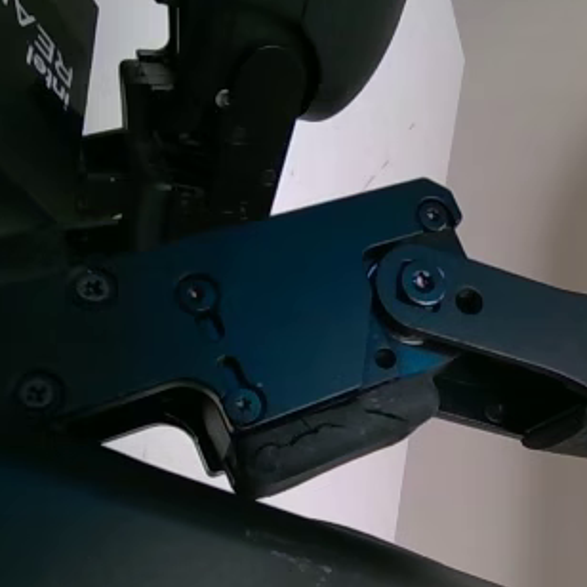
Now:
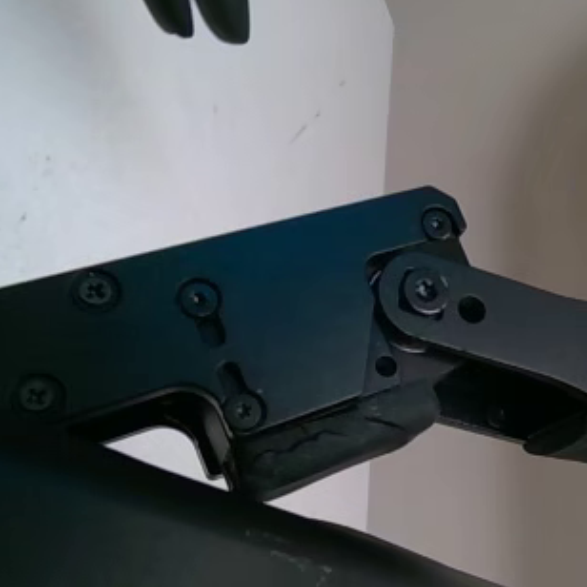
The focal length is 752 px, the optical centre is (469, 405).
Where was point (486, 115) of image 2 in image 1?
[544, 152]
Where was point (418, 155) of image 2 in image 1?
[474, 191]
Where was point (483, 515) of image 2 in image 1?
[513, 565]
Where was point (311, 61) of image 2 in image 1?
[379, 99]
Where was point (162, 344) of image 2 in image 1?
on the gripper
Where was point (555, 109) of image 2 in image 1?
out of view
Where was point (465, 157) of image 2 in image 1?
[520, 193]
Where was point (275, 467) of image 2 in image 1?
on the gripper
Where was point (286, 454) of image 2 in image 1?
on the gripper
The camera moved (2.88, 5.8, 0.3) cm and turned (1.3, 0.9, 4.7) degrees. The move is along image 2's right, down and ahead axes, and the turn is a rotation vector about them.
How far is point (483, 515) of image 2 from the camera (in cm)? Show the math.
Match in image 1: (513, 565)
Lens distortion: small
Without the rotation = (513, 565) rotated by (-1.3, -0.9, -4.7) degrees = (515, 579)
Shift in y = 579 - 515 = 64 px
Pixels from centre = 579 - 405 = 174 px
Depth = (focal length · move down - pixels from centre · move ahead) / shift = (752 · 5.8 - 174 · 0.3) / 64 = (4361.6 - 52.2) / 64 = 4309.4 / 64 = 67.3 cm
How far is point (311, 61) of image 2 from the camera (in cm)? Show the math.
Match in image 1: (379, 99)
Lens distortion: small
Without the rotation = (379, 99) rotated by (-1.3, -0.9, -4.7) degrees = (344, 127)
Shift in y = 127 - 61 = 66 px
Pixels from centre = 127 - 405 = -278 px
Depth = (focal length · move down - pixels from centre · move ahead) / shift = (752 · 5.8 - (-278) · 0.3) / 66 = (4361.6 - (-83.4)) / 66 = 4445 / 66 = 67.3 cm
